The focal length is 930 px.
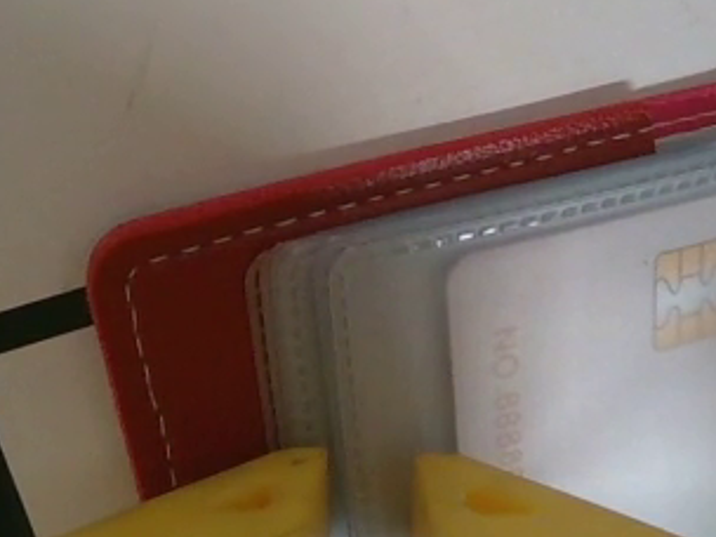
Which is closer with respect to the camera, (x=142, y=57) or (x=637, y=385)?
(x=142, y=57)

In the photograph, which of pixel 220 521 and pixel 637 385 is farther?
pixel 637 385

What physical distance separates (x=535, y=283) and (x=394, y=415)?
0.061 ft

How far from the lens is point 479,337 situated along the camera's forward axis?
0.299 feet

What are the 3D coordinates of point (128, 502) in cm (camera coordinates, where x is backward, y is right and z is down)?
(-9.6, -2.3, 2.3)

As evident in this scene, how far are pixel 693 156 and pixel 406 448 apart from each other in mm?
42

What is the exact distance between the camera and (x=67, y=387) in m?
0.089

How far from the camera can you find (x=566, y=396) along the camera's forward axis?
97 millimetres

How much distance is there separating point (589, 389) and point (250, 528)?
3.9cm

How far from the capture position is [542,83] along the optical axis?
92 millimetres

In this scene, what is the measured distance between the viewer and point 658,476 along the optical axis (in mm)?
105

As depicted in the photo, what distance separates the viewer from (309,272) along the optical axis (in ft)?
0.280

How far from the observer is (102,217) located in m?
0.083

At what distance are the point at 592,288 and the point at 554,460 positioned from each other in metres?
0.019

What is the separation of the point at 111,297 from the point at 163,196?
0.033 ft

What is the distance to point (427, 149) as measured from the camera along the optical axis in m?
0.090

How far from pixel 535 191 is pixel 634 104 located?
0.050 feet

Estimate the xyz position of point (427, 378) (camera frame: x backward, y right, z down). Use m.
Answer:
(-0.092, 0.007, 0.010)

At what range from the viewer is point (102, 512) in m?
0.095

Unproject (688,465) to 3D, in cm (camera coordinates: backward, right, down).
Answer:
(-10.5, 3.6, 2.1)
